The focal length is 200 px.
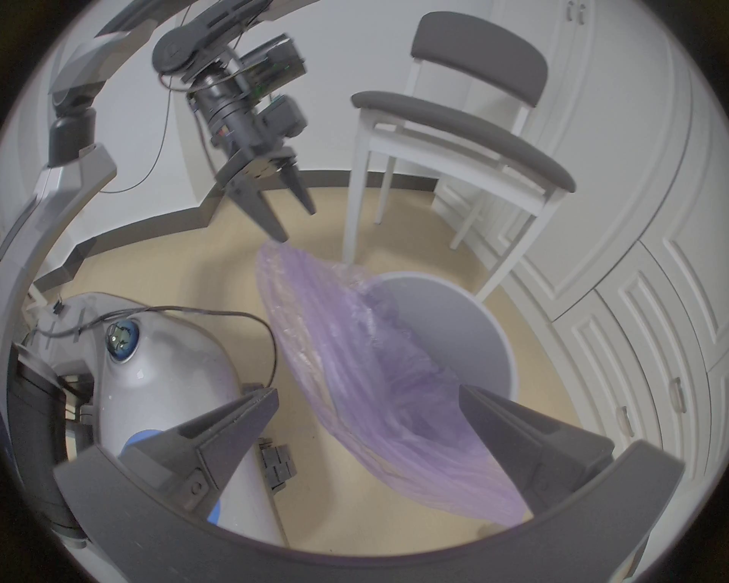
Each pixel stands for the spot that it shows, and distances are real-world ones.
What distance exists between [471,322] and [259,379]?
0.405 meters

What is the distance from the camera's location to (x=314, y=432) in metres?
0.313

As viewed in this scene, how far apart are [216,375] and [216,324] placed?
0.348 meters

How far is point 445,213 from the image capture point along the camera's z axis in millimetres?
899

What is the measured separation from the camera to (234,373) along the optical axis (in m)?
0.173

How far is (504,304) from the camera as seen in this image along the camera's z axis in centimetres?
60.7

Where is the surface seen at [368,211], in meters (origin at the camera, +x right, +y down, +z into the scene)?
(0.018, -0.362, 0.848)

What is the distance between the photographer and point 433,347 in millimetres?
332

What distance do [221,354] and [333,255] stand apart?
1.608ft

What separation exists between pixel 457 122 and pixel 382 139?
116 millimetres

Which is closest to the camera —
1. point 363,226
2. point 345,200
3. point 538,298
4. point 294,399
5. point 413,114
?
point 413,114

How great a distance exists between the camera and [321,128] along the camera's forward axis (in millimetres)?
730

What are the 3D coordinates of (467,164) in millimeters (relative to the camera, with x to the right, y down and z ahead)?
(160, -199, 251)

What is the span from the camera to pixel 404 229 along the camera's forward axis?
794 millimetres

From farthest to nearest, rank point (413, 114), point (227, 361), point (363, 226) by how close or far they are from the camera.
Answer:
point (363, 226) → point (413, 114) → point (227, 361)

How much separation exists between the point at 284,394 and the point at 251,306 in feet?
0.791

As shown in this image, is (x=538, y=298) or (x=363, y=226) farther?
(x=363, y=226)

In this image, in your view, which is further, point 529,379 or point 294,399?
point 529,379

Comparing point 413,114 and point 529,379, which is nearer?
point 413,114

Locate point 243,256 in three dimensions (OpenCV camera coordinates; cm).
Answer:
(-38.8, -11.4, 56.5)

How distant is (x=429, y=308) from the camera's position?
0.967 feet

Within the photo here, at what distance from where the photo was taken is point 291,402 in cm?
33.8

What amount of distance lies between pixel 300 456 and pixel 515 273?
0.806 metres
